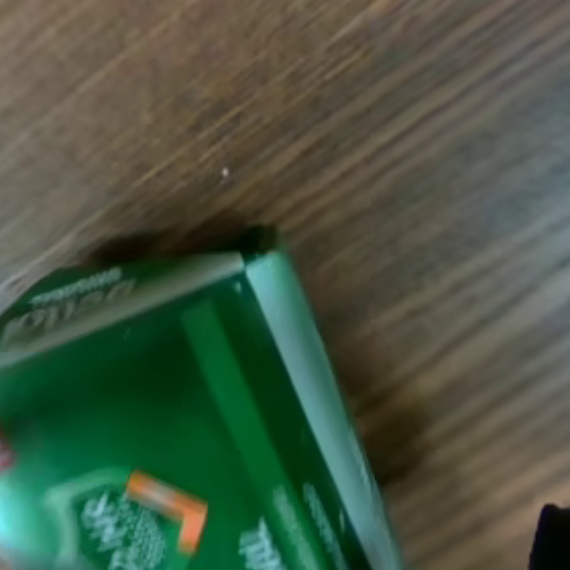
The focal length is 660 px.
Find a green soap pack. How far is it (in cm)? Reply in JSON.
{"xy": [139, 426], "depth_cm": 8.6}
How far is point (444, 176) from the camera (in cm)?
10.3
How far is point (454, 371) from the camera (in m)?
0.112
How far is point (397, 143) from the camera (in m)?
0.102
